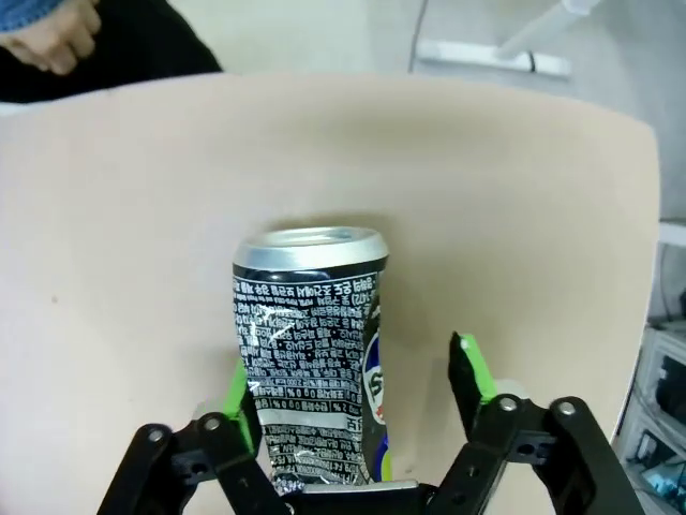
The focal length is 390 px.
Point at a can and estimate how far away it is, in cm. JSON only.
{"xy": [306, 283], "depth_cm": 11.2}
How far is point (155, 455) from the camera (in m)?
0.09
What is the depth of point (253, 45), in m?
0.95
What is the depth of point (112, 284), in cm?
15.4
